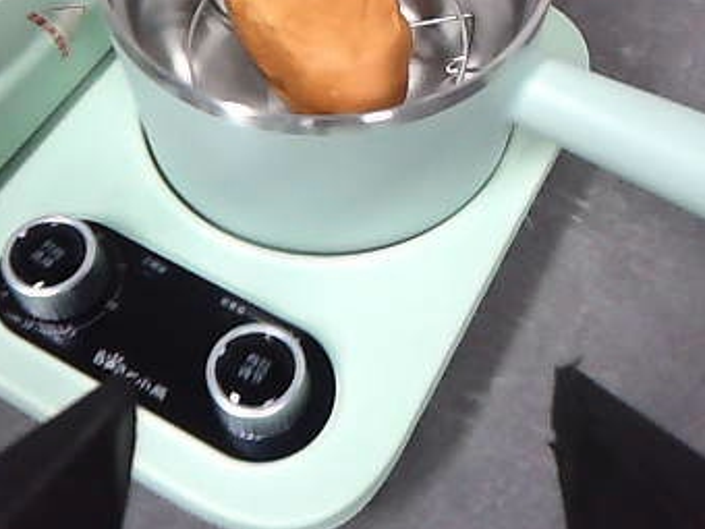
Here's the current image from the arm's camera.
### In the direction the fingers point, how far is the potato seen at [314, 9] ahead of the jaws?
Around 8.0 inches forward.

